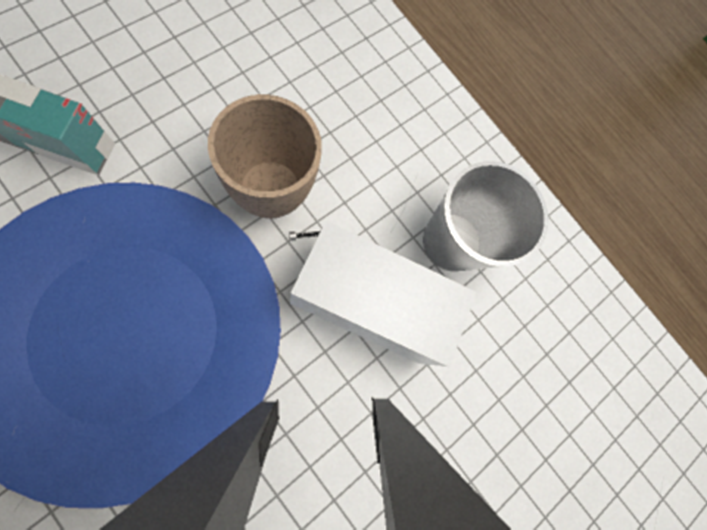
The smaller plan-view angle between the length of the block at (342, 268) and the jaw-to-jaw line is 26°.
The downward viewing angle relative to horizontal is 75°.
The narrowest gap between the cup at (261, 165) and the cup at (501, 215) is 84 millimeters.
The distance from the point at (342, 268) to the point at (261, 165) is 120 millimeters.
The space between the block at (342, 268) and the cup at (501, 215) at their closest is 17 millimeters.
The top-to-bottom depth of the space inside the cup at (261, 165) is 69 millimeters.
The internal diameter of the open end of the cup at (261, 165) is 62 millimeters.
